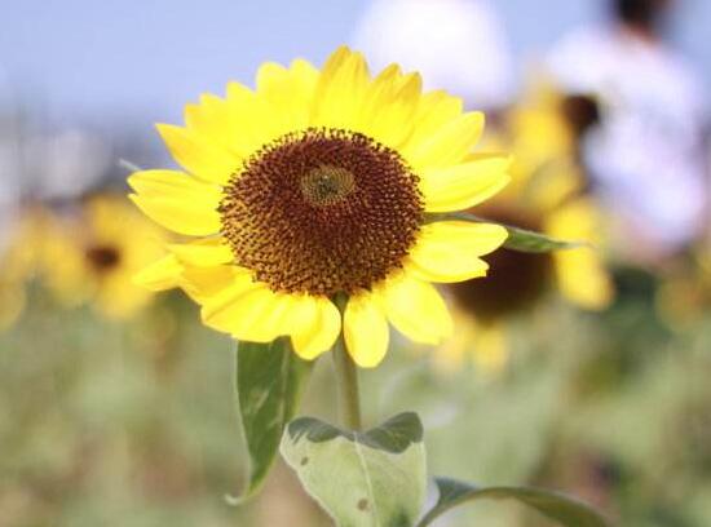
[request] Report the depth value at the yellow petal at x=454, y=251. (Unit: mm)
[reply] Roughly 780 mm
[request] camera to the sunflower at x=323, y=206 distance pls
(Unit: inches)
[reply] Roughly 32.2 in
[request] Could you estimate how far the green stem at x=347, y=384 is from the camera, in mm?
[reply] Roughly 786 mm
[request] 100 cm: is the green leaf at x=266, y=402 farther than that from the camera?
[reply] No
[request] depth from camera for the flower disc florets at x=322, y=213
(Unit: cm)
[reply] Roughly 81.6 cm
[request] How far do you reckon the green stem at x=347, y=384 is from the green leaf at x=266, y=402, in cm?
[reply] Roughly 3.2 cm
